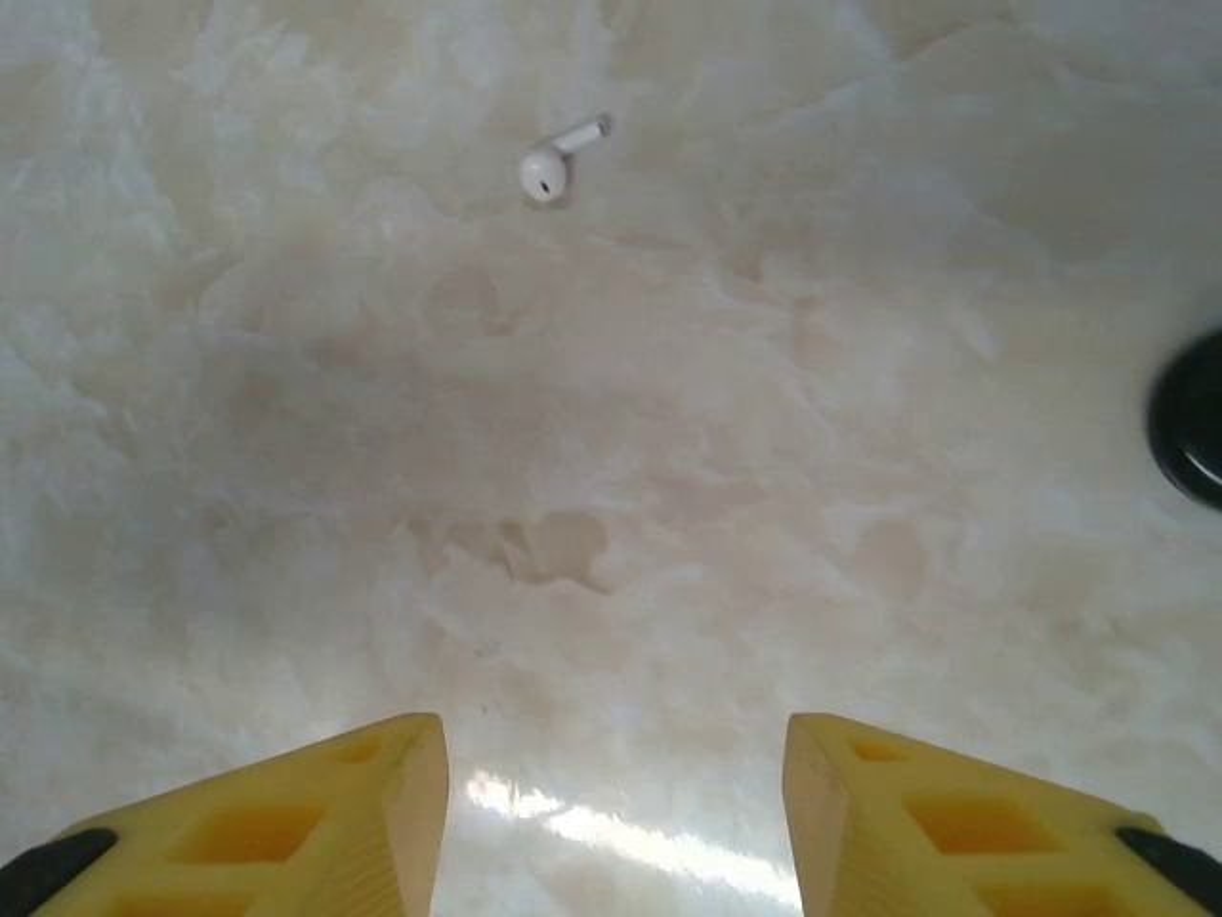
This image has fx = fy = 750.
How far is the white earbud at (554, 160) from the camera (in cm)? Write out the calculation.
Actual size ≈ 2.9 cm
Edges: (529, 195), (581, 124)
Apparent size = √((581 − 529)² + (195 − 124)²) = 88 px
Distance = focal length × actual size / apparent size = 750 × 2.9 / 88 = 24.7 cm
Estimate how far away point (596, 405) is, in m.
0.25
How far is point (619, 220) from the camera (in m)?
0.25
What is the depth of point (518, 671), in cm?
25.9
